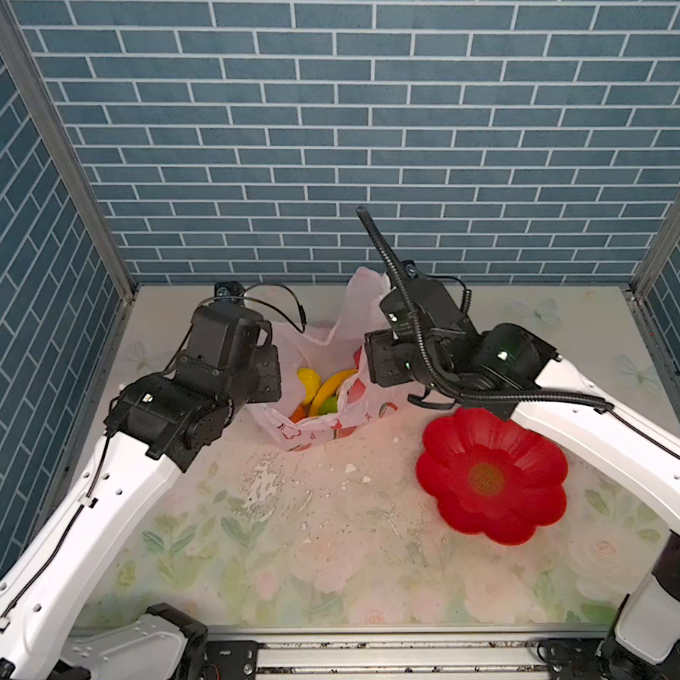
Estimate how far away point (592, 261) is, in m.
1.233
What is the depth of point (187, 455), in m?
0.489
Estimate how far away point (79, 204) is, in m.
1.068
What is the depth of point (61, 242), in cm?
102.0
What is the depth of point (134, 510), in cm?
45.0
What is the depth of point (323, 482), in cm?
93.7
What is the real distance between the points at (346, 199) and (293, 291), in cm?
50.4
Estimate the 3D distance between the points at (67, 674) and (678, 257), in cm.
122.9
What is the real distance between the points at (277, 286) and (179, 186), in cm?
56.1
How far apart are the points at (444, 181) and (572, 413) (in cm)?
69.5
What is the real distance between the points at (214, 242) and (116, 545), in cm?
83.6
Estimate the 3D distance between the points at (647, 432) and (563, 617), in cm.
47.8
